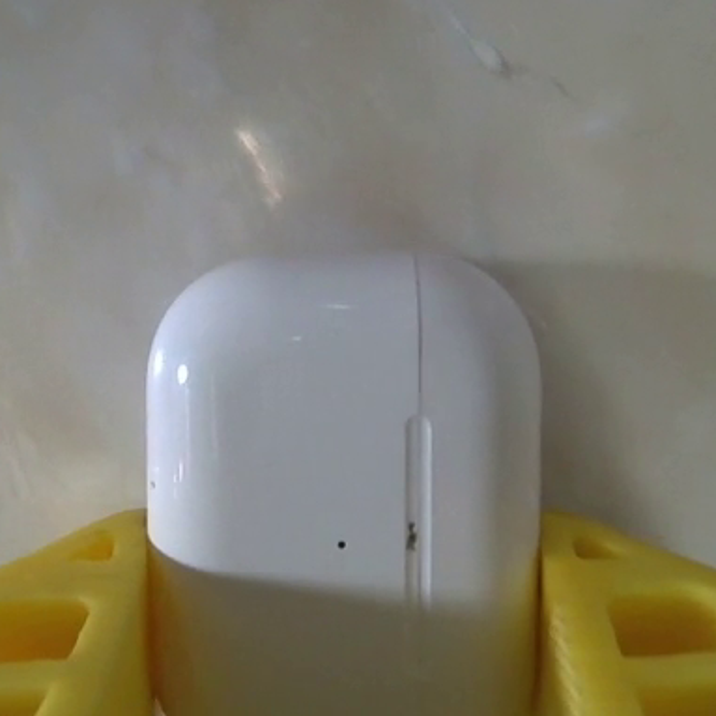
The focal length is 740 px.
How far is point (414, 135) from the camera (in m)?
0.096
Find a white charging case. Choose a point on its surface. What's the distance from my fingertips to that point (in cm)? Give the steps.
Where the fingertips would meet: pixel (321, 558), depth ≈ 9.3 cm
White charging case: pixel (343, 408), depth ≈ 7.5 cm
Ahead = object depth - fingertip depth = 7.5 - 9.3 = -1.8 cm
Right of the fingertips ≈ 0.2 cm
Down from the fingertips ≈ -2.2 cm
Total distance = √(ahead² + right² + down²) = √((-1.8)² + 0.2² + (-2.2)²) = 2.8 cm
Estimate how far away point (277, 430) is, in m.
0.075
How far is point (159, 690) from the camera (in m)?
0.064
